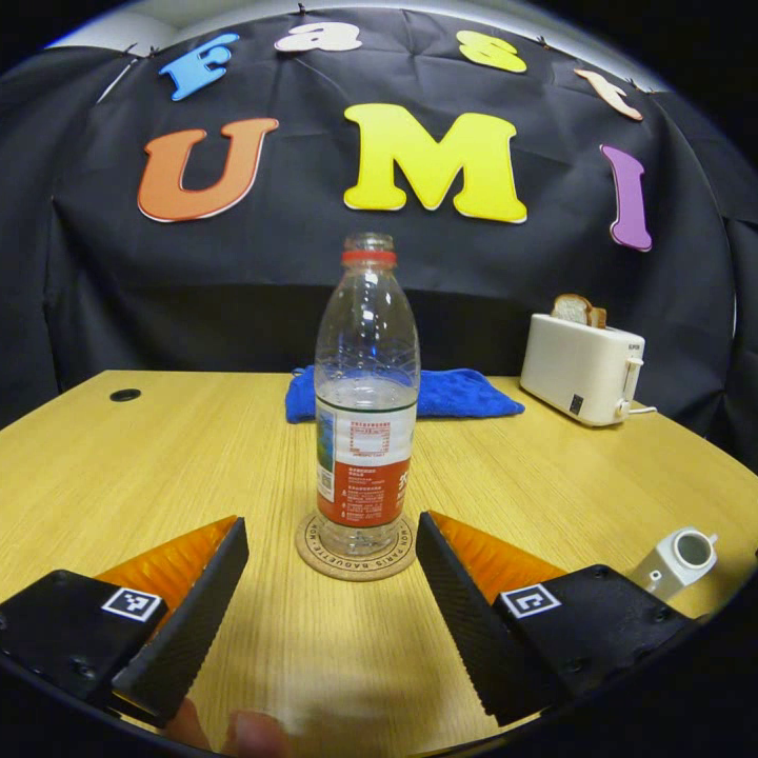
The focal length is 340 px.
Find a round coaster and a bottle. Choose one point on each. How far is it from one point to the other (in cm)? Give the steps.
Round coaster: at (383, 564), depth ≈ 18.1 cm
Bottle: at (368, 335), depth ≈ 14.9 cm
Offset across the image ≈ 15.3 cm
Depth offset = 18.1 − 14.9 = 3.2 cm
Distance = √(offset across the image² + depth offset²) = √(15.3² + 3.2²) = 15.6 cm
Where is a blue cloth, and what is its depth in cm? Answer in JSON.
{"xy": [458, 393], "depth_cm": 43.9}
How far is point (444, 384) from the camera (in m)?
0.47
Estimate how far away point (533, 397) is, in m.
0.49
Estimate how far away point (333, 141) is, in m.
0.43
